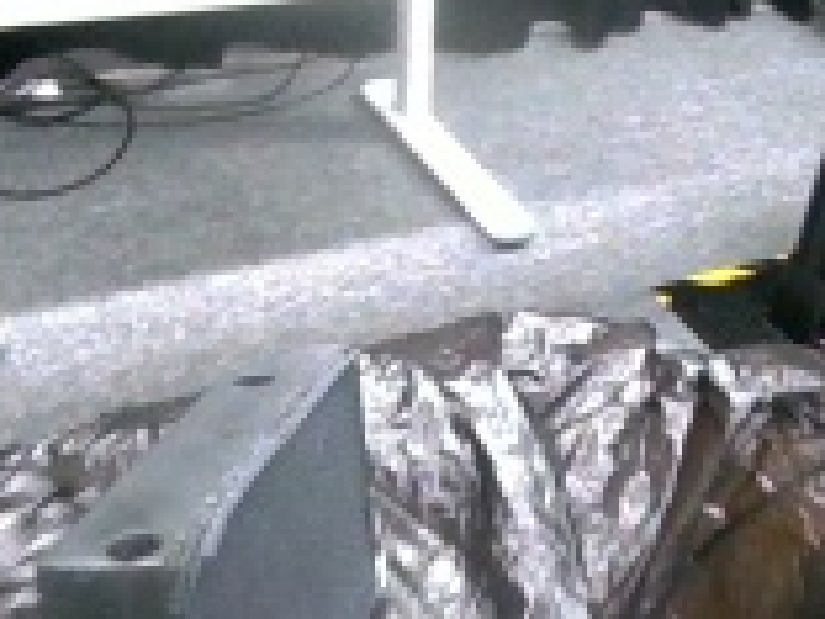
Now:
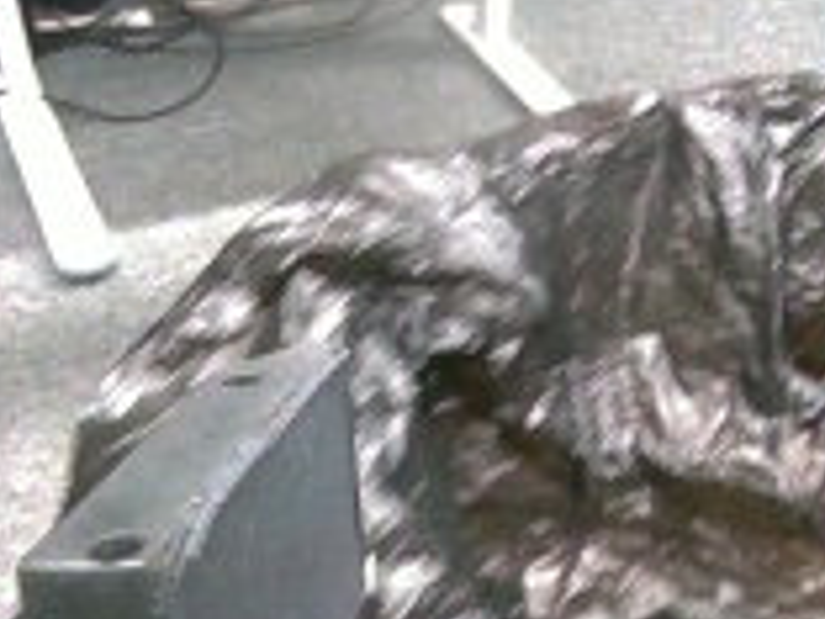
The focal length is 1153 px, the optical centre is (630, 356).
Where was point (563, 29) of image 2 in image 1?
[487, 107]
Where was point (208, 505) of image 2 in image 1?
on the gripper
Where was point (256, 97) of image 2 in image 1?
[164, 175]
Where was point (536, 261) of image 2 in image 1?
hidden
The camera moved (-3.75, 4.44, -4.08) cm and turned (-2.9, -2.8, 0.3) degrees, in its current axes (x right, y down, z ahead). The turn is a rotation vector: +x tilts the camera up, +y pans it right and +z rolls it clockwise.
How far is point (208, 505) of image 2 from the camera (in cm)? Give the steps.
Match in image 1: it moves with the camera, so can't triangulate
Estimated depth ≈ 7.3 cm
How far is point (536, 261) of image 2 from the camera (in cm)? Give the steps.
Match in image 1: hidden, so can't triangulate
Estimated depth ≈ 20.4 cm
